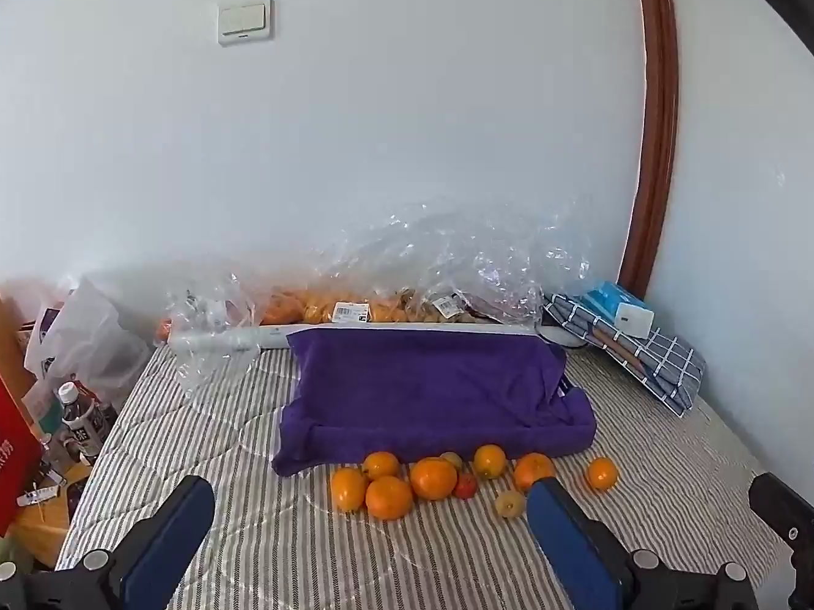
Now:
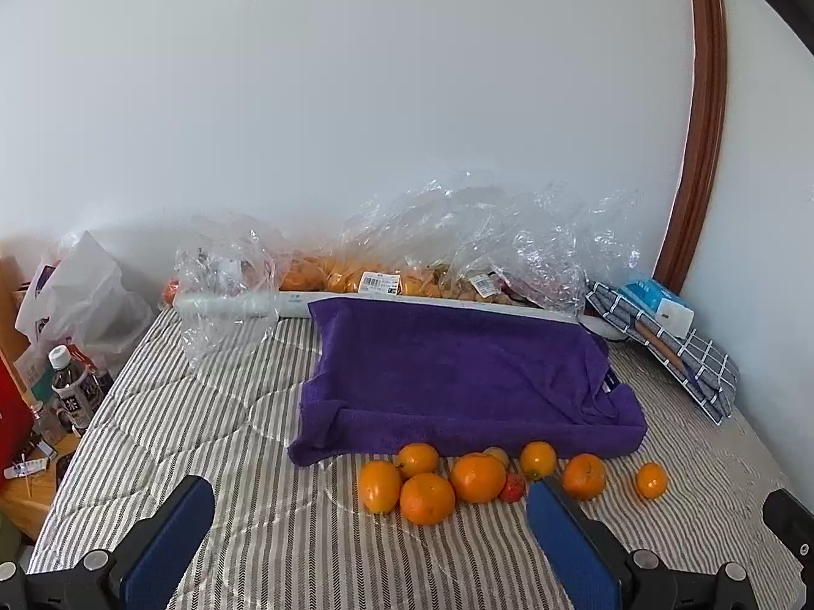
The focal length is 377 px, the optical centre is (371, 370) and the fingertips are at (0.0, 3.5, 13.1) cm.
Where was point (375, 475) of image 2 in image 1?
[344, 480]
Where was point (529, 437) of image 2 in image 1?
[482, 441]
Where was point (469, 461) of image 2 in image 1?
[424, 465]
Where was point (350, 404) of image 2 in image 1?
[324, 422]
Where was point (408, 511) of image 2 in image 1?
[372, 508]
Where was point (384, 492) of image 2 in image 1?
[351, 494]
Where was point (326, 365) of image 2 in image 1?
[302, 390]
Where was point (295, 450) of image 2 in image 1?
[277, 463]
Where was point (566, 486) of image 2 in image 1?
[517, 483]
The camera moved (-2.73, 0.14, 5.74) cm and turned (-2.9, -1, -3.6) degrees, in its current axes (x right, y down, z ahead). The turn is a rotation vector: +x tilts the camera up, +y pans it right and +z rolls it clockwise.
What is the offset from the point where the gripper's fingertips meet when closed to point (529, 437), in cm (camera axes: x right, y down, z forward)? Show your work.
Same point in image 1: (482, 441)
Lens distortion: too large to triangulate
Depth ≈ 30.6 cm
Right of the camera ≈ 13.9 cm
Down from the camera ≈ 5.8 cm
From the fingertips = (right, down, depth) - fingertips = (13.9, 5.8, 30.6) - (0.0, 3.5, 13.1) = (13.9, 2.3, 17.5) cm
Between the fingers? no
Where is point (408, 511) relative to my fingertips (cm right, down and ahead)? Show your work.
Same point in image 1: (372, 508)
Lens distortion: too large to triangulate
Depth ≈ 25.5 cm
Right of the camera ≈ 2.7 cm
Down from the camera ≈ 10.0 cm
From the fingertips = (right, down, depth) - fingertips = (2.7, 10.0, 25.5) - (0.0, 3.5, 13.1) = (2.7, 6.5, 12.4) cm
Between the fingers? no
